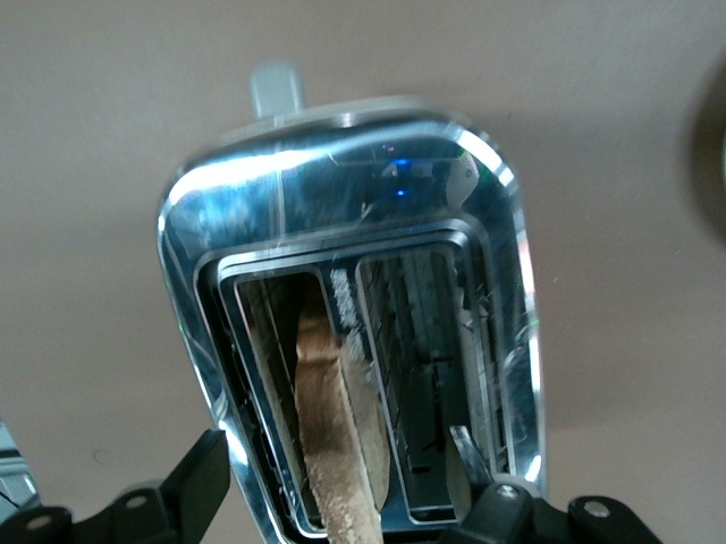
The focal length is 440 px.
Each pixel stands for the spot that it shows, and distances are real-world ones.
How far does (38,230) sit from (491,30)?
1.316 ft

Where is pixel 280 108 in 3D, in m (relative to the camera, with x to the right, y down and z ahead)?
(-0.064, -0.127, 0.329)

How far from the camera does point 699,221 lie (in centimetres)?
33.0

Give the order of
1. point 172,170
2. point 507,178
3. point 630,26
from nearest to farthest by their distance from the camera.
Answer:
point 507,178 < point 630,26 < point 172,170

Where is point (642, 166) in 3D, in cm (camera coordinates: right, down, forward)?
(20.3, -8.2, 32.1)

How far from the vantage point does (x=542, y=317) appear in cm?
36.7

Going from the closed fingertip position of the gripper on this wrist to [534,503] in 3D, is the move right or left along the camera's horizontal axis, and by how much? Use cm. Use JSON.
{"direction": "right", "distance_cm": 5.2}

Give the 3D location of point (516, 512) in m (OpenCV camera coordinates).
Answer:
(0.035, 0.055, 0.101)

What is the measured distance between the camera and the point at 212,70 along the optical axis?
0.324 meters

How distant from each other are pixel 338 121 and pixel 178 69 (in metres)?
0.232

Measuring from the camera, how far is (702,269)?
34.2 centimetres

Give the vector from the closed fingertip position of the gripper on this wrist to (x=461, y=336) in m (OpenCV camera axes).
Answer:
(0.049, -0.038, 0.016)

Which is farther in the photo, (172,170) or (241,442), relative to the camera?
(172,170)

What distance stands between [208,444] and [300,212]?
87 mm

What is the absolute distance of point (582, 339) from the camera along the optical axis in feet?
1.216

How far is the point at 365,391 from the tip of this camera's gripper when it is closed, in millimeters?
32

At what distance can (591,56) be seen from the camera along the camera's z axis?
0.300 m

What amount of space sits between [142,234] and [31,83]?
0.449 ft

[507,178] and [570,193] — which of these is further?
[570,193]

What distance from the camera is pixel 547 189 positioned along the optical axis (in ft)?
1.090

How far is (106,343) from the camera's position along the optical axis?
411 mm

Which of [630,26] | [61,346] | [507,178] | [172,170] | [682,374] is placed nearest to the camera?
[507,178]

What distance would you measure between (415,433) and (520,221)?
147 millimetres

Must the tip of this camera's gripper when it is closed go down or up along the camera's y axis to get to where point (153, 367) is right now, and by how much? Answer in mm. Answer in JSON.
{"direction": "down", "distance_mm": 24}

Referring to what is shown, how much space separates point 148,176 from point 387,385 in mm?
274

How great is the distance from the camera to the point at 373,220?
16.5 cm

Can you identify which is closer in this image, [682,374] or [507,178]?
[507,178]
